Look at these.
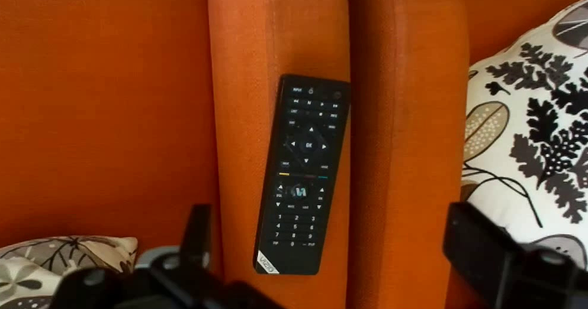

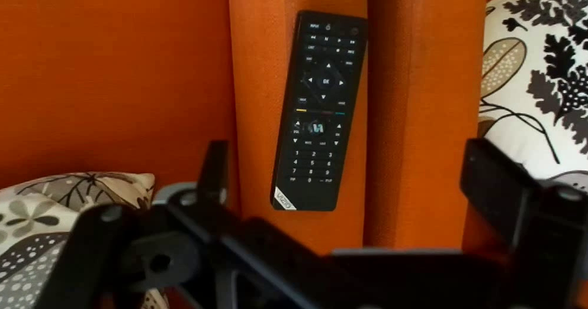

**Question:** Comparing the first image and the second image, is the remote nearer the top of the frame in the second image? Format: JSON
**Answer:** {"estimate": "yes"}

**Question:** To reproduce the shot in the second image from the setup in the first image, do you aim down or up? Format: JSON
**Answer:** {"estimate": "down"}

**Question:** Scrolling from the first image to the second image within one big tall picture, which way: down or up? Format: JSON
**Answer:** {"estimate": "down"}

